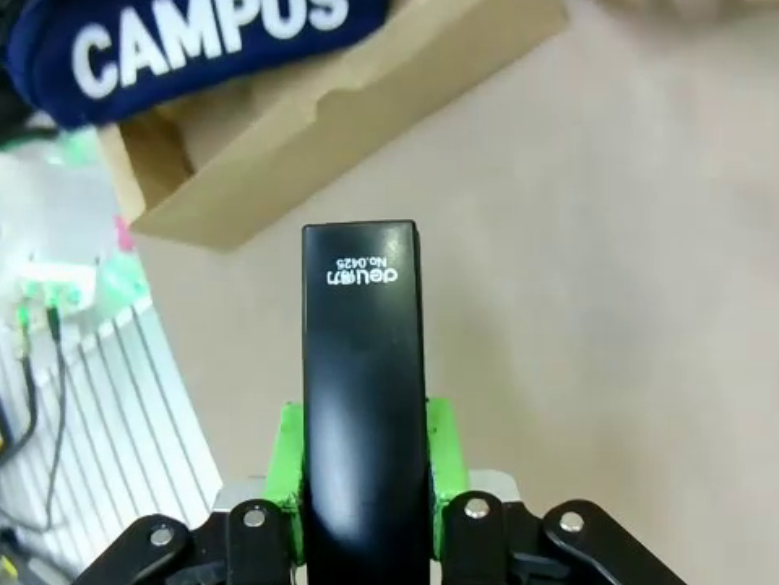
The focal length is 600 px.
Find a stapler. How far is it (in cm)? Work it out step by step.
Position in the image: (362, 411)
Endpoints: (304, 434), (426, 433)
Size in the image = sqrt((426 - 304)**2 + (434 - 433)**2) = 122 px
Physical size ~ 2.6 cm
Depth = focal length * physical size / size in the image = 600 * 2.6 / 122 = 12.8 cm
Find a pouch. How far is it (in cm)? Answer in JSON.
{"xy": [195, 12], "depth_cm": 27.7}
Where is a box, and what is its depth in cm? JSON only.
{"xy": [301, 117], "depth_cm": 25.7}
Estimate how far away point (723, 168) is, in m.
0.24
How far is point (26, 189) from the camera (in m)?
0.50
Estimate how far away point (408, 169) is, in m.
0.31
